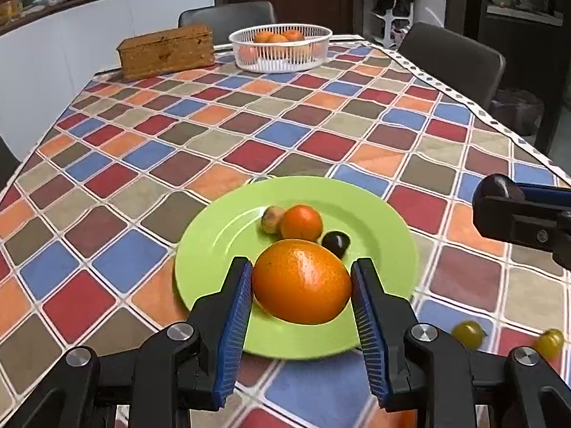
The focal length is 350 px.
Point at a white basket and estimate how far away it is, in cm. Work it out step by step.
Position in the image: (303, 55)
Endpoints: (233, 50), (328, 45)
Apparent size = sqrt((328 - 233)**2 + (50 - 45)**2) = 95 px
Real size ~ 22.8 cm
Distance from the camera = focal length * real size / apparent size = 350 * 22.8 / 95 = 84.0 cm
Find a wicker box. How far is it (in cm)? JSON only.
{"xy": [187, 47], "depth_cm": 81.9}
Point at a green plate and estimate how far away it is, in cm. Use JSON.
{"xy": [225, 232], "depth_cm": 33.8}
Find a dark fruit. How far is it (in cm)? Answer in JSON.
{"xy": [341, 239], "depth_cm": 31.1}
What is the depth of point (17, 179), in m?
0.453
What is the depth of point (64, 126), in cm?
61.2
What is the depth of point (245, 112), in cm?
60.4
